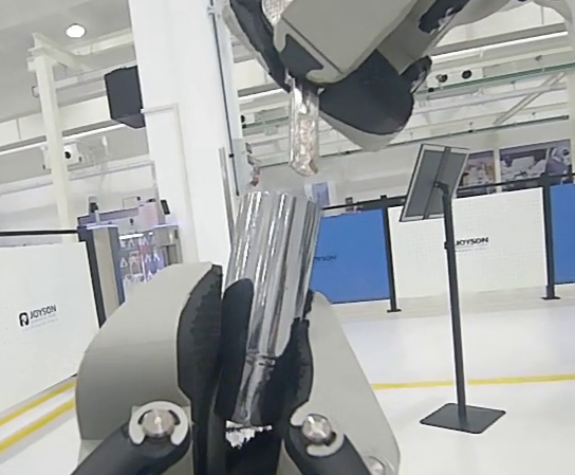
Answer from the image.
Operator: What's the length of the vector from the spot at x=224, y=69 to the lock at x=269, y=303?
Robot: Looks like 201.1 inches.
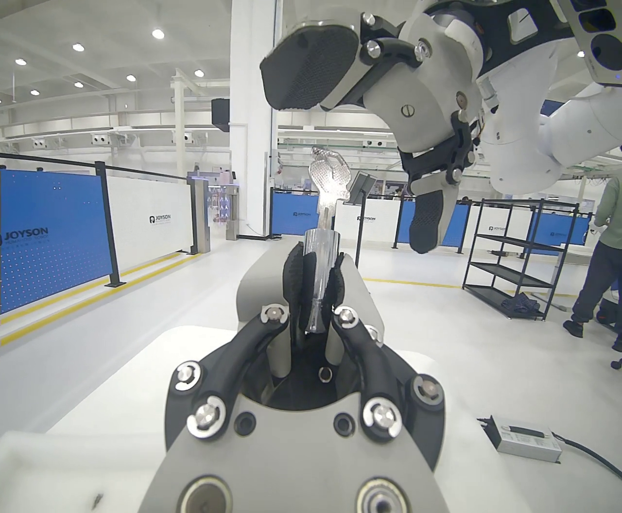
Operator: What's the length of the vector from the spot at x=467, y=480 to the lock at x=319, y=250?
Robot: Looks like 14.1 inches.
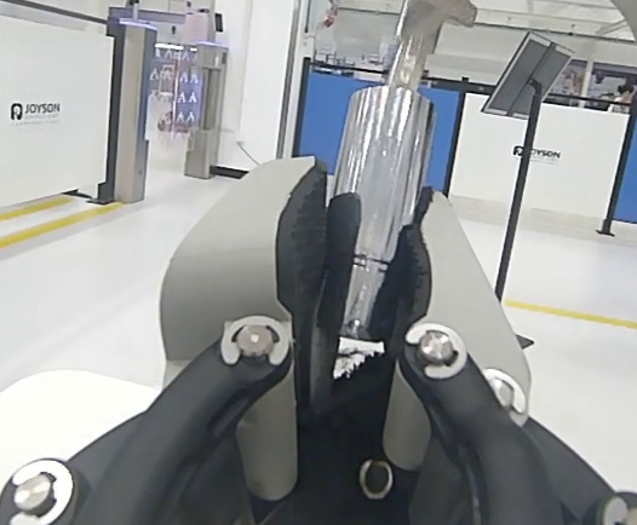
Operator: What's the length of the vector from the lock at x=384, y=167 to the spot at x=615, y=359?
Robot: Looks like 105.5 inches.
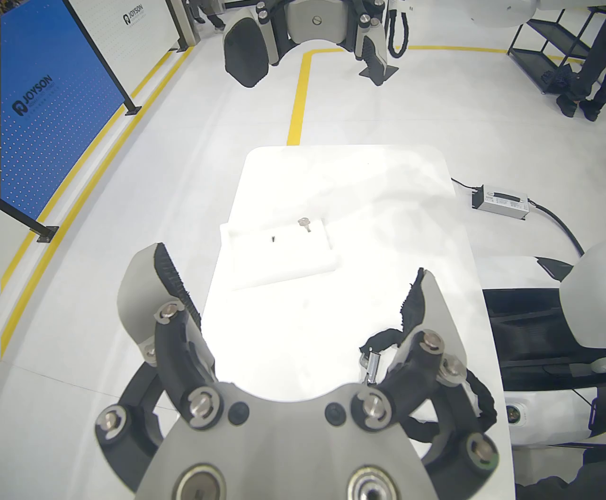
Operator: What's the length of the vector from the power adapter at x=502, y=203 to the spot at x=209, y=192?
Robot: Looks like 70.3 inches.
